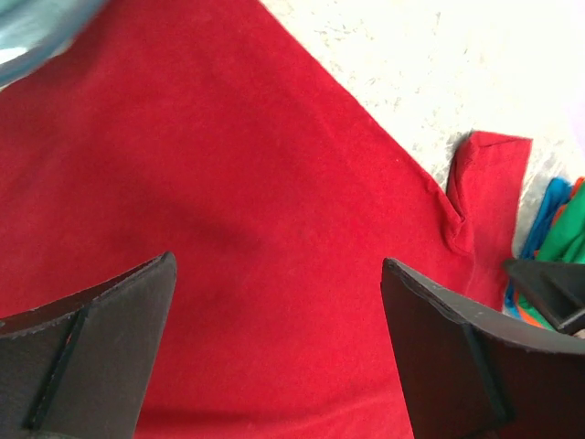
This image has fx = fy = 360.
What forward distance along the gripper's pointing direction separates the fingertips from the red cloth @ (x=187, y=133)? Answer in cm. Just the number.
10.1
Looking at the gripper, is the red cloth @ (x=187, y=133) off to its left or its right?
left
